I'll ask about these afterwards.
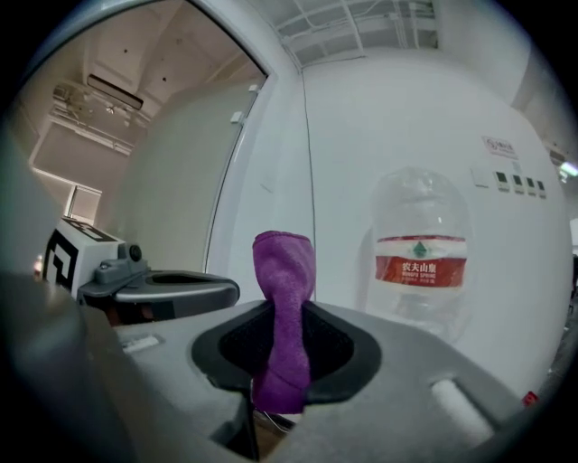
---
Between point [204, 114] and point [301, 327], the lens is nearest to point [301, 327].
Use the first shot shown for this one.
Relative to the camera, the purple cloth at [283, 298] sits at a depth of 9.7 cm.
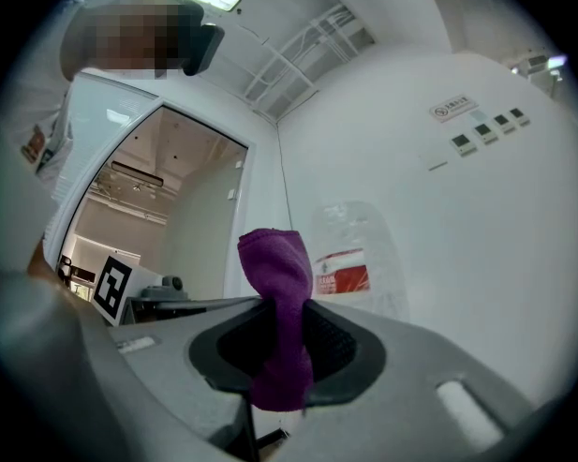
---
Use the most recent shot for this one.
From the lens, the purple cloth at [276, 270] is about 10.4 cm away.
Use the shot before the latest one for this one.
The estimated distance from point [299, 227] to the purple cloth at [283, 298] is 53.1 cm.
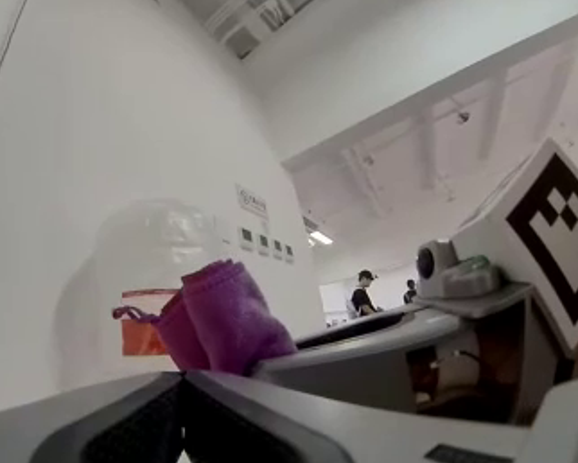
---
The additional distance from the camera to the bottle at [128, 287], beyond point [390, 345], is 24.9 cm.
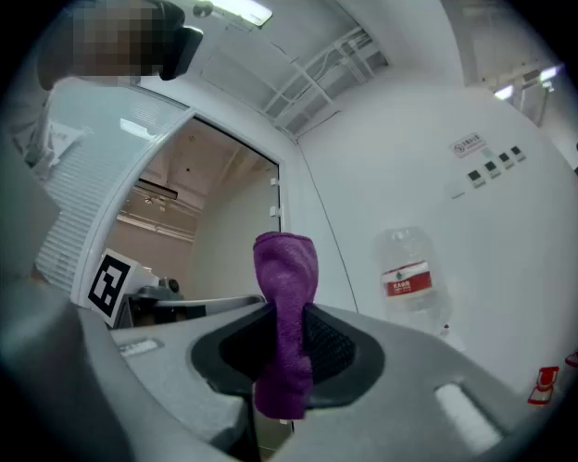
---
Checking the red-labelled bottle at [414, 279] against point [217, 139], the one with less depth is the red-labelled bottle at [414, 279].
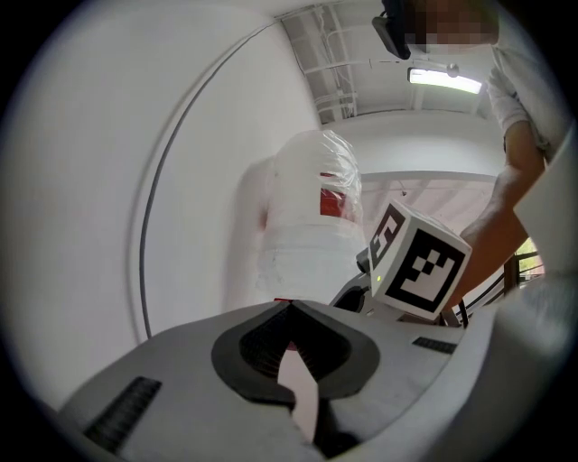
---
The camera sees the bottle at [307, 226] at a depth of 25.6 cm.
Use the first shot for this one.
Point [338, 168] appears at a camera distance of 59.5 cm.
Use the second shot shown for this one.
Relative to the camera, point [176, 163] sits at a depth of 246.7 cm.
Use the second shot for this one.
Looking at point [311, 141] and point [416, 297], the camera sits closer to point [416, 297].
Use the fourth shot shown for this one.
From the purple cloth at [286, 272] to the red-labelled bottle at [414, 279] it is 54.4 cm.
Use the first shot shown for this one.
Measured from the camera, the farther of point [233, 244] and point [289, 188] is point [289, 188].
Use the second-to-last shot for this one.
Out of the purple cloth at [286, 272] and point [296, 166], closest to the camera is the purple cloth at [286, 272].
